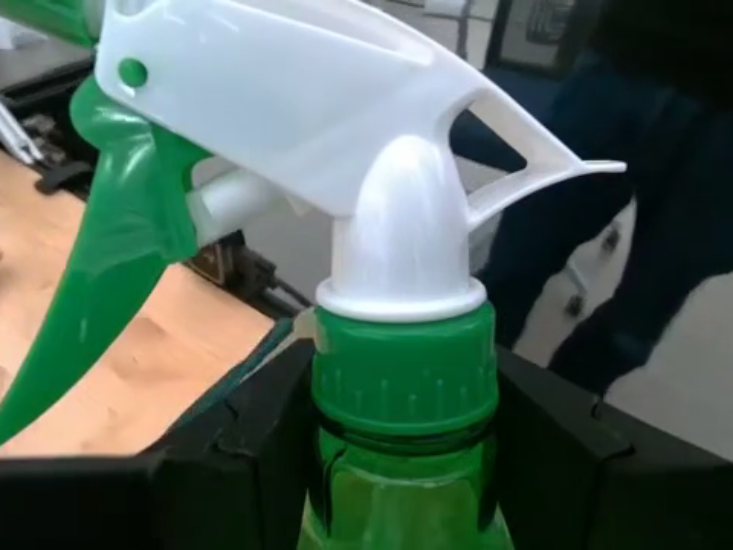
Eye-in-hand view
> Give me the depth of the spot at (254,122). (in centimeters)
Estimated at 7.1 centimeters.
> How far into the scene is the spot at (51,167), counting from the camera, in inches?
Maybe 21.0 inches.
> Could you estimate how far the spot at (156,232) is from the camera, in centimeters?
Approximately 7.6 centimeters.
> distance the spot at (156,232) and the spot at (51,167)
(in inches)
That's roughly 22.4 inches.
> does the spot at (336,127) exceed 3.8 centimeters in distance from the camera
yes
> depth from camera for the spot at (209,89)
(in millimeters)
It's about 71 millimeters away.
